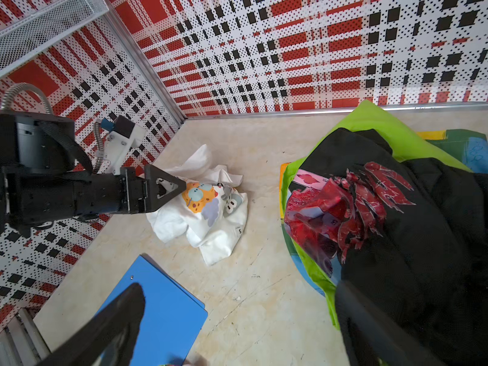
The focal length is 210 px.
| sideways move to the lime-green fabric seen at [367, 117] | right: 20.4 cm |
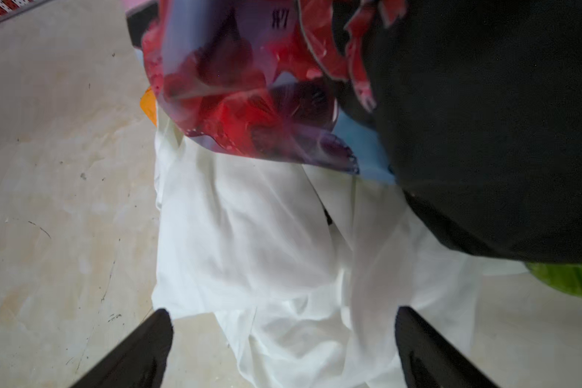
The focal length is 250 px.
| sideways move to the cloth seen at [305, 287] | right: 1.4 cm |
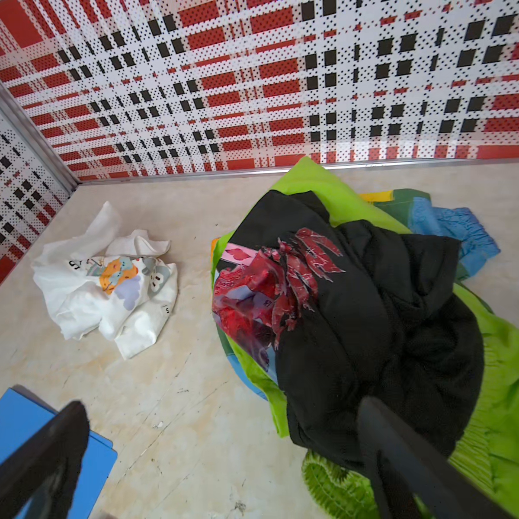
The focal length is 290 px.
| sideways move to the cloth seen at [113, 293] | left: 15.7 cm |
